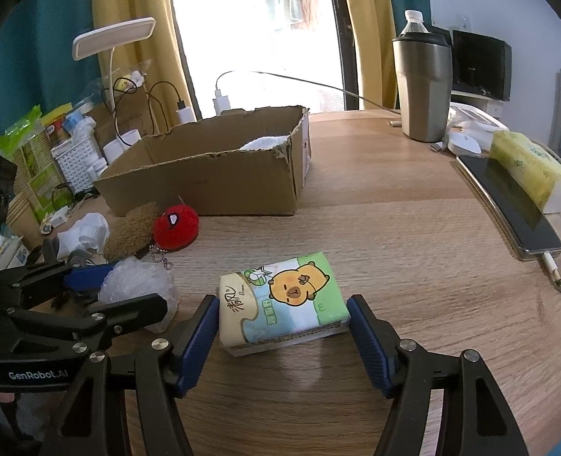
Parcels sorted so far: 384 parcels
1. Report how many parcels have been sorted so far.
So far, 384 parcels have been sorted.
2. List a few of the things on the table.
Cardboard box, tumbler, phone, printed packet, red round item
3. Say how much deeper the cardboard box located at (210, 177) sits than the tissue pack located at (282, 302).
That's about 7.5cm.
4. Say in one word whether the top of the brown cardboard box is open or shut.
Open
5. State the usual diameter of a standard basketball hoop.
About 46 cm (18 inches)
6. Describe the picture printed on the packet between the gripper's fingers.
A cartoon orange-brown animal on green
